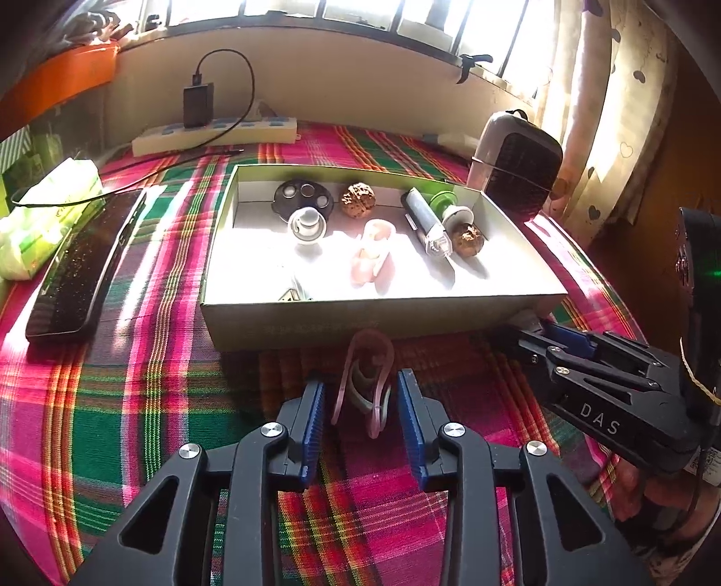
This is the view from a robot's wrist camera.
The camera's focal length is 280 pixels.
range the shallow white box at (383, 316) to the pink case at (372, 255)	6.1 centimeters.
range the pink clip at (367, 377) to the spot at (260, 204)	16.8 centimeters.
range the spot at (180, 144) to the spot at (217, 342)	34.5 centimeters.
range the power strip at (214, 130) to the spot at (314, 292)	31.5 centimeters.
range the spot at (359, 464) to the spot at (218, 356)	8.5 centimeters.
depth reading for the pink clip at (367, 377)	12.8 centimeters.
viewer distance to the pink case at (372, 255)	17.8 centimeters.
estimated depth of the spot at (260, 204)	21.0 centimeters.
